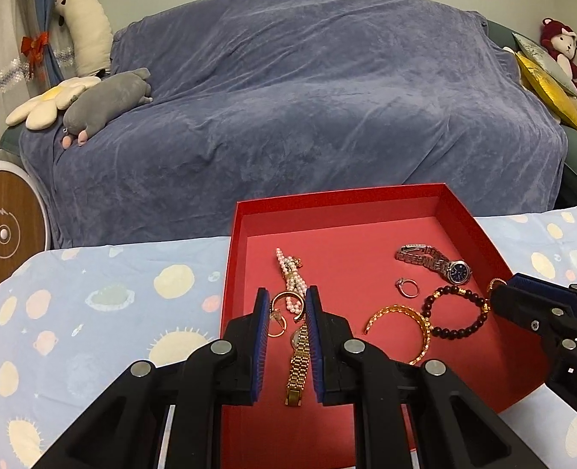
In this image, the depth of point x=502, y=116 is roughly 0.62 m.
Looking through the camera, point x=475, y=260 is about 0.22 m away.
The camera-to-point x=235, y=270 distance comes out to 0.23 m.
